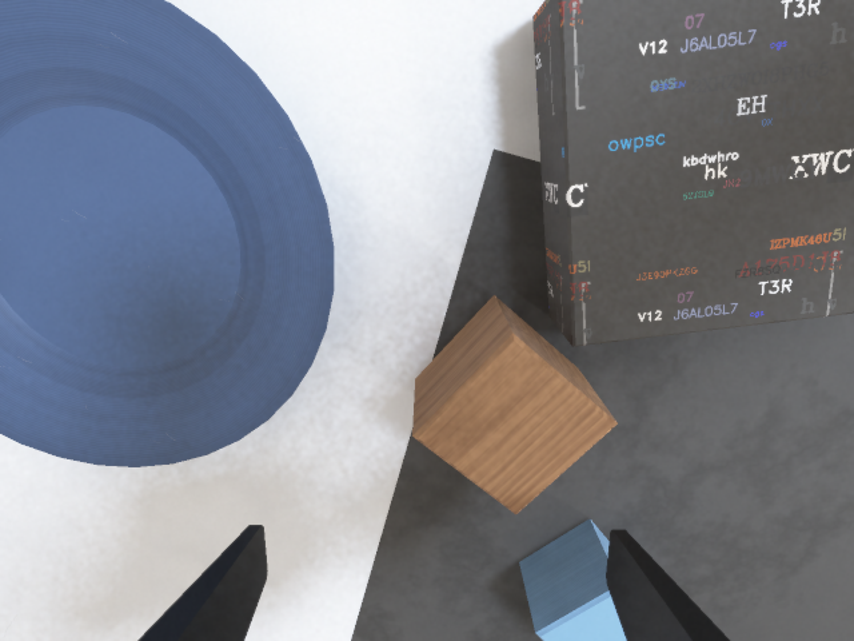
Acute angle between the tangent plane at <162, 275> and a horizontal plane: 0 degrees
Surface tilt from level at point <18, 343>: 26 degrees
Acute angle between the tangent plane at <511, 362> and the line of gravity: 90 degrees
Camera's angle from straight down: 18 degrees
